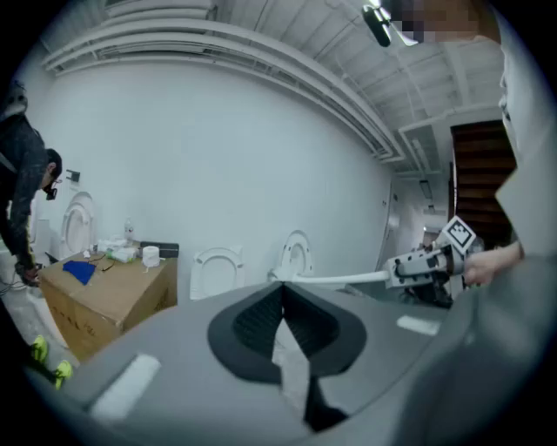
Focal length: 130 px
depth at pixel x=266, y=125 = 47.1 inches
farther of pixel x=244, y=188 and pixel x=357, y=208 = Pixel x=357, y=208
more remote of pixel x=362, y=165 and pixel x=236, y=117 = Pixel x=362, y=165
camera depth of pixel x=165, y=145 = 33.0 inches
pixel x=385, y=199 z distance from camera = 92.0 inches
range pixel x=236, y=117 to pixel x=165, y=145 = 27.7 inches
